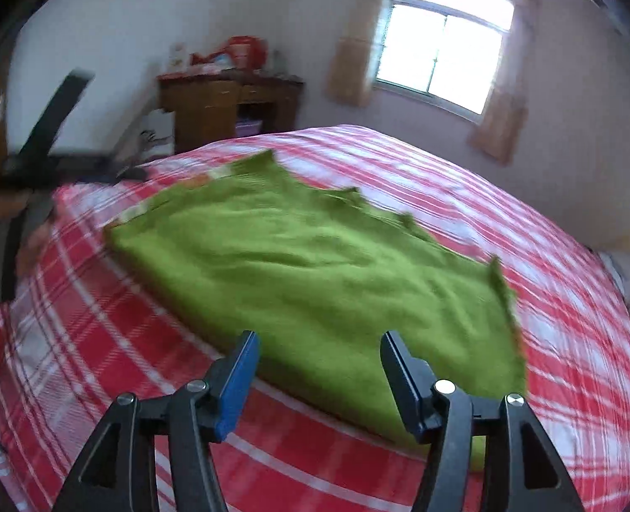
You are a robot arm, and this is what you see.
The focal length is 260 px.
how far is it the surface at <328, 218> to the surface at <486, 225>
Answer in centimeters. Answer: That's roughly 39.6 cm.
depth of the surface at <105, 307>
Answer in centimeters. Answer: Roughly 15.3 cm from the viewpoint.
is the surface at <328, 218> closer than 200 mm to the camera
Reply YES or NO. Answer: NO
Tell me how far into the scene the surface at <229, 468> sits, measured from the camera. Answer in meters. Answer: Roughly 0.096 m from the viewpoint.
